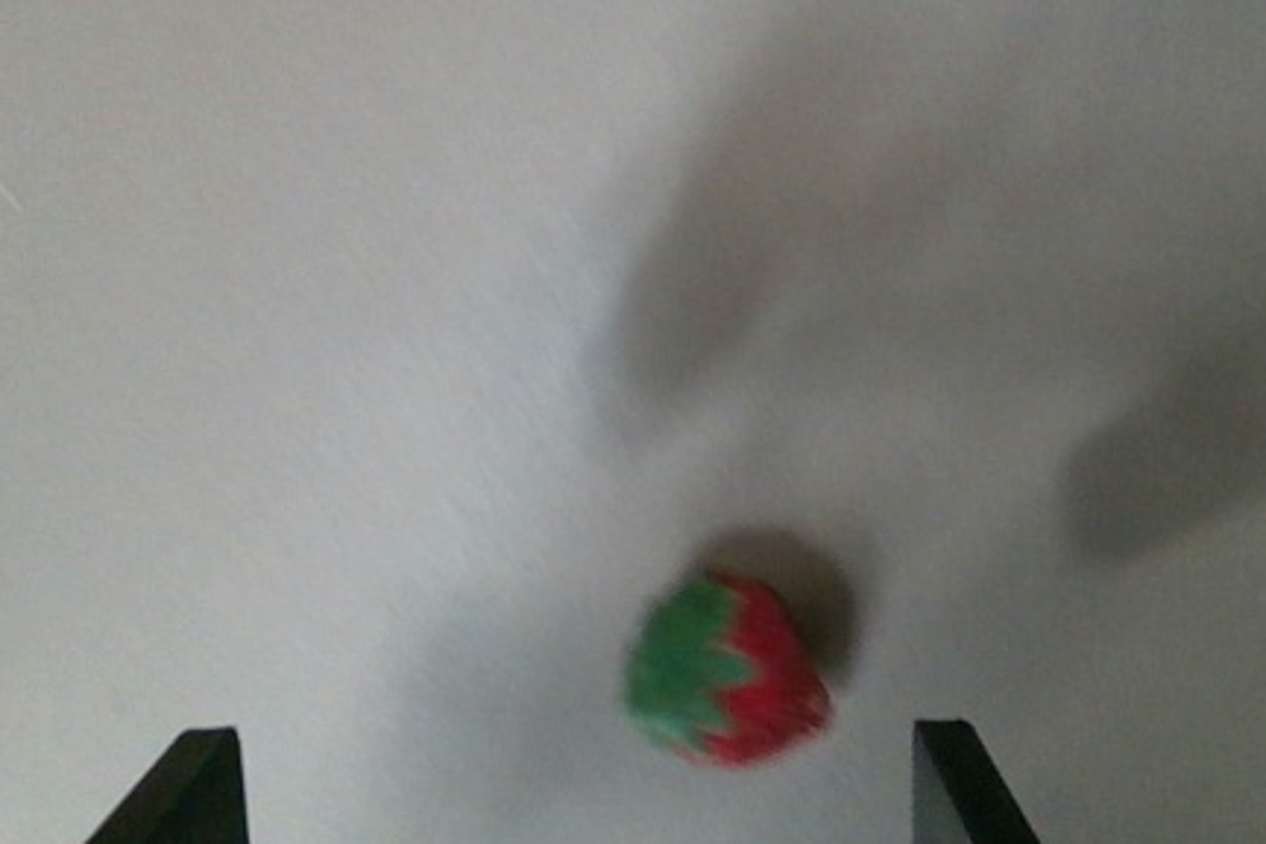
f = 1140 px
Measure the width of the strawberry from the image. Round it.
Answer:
About 0.03 m
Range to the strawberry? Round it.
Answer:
About 0.18 m
